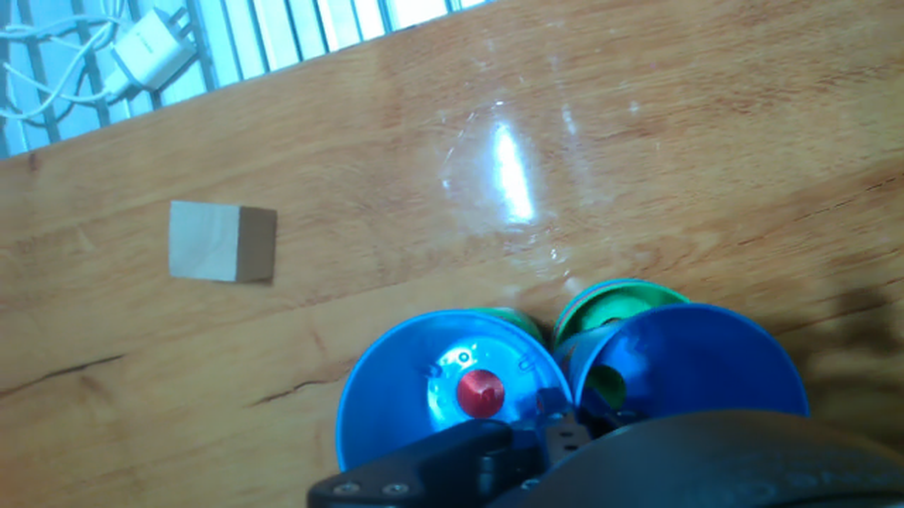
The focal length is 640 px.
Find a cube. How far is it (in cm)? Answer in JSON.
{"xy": [221, 233], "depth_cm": 40.5}
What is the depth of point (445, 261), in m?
0.435
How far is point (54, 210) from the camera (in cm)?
48.3
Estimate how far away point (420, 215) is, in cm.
43.7
